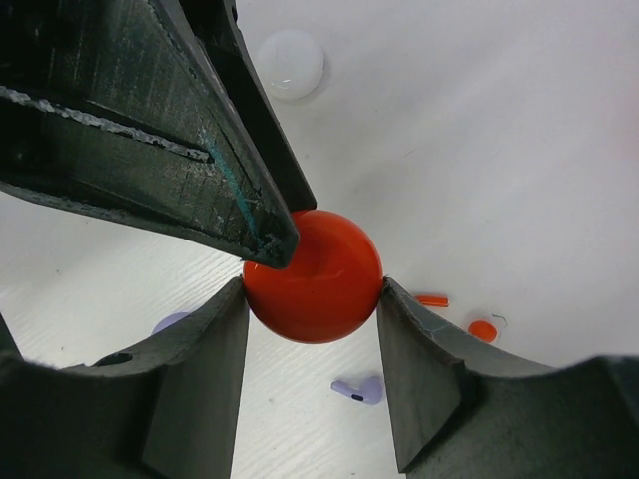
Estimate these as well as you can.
### in the picture how much farther away point column 354, row 110 is than point column 197, row 97
A) 4.9 inches B) 7.0 inches C) 10.0 inches
B)

### What's the distance from my viewpoint to point column 334, row 324?
A) 2.7 inches B) 5.2 inches
B)

### Relative to the camera, is point column 285, row 280 nearer than point column 302, row 348?
A) Yes B) No
A)

### Length of the straight line joining point column 86, row 76 and point column 197, row 97?
A) 2.7 inches B) 4.3 inches C) 1.7 inches D) 1.1 inches
D)

### How far does point column 86, row 76 lie from the point of view of this shot?
A) 3.7 inches B) 6.7 inches
A)

### camera to point column 460, row 182 distance pls
A) 10.2 inches B) 6.0 inches
A)

### What is the distance between point column 354, row 110 and point column 334, row 324, measured point to point?
A) 4.8 inches B) 7.4 inches
B)

